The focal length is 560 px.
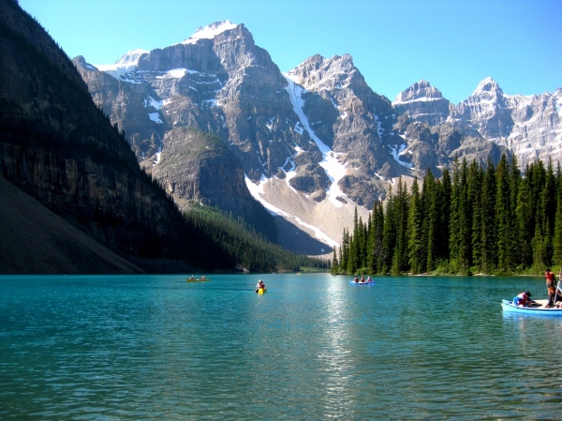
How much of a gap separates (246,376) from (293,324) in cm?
1841

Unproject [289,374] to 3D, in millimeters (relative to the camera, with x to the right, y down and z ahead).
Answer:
(405, 7452, 25312)

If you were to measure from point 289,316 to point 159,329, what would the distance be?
1369cm

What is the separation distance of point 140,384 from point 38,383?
14.1 feet

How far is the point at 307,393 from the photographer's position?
72.4ft

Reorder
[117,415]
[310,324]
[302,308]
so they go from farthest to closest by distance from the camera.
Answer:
[302,308] > [310,324] > [117,415]

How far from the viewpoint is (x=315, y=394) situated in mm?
21938

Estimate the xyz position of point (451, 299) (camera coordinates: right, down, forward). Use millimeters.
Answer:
(19007, 9894, 61906)

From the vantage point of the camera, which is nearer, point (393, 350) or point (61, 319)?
point (393, 350)

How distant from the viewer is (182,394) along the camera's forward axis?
21.8 meters

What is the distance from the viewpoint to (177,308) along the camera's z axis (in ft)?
188

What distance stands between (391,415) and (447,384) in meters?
5.08

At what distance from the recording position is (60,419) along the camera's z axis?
61.0ft

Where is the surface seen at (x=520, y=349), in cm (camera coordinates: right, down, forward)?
(1329, 770, 3092)

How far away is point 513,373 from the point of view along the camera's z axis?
24.8m

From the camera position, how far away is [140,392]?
22.2m

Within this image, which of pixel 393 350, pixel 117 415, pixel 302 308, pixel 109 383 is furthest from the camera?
pixel 302 308

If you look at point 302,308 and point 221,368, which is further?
point 302,308

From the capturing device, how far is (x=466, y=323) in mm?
41625

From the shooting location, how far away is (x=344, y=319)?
46.5m

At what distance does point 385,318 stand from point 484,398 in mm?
25389

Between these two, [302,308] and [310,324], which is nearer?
[310,324]

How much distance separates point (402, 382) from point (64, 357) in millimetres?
17235
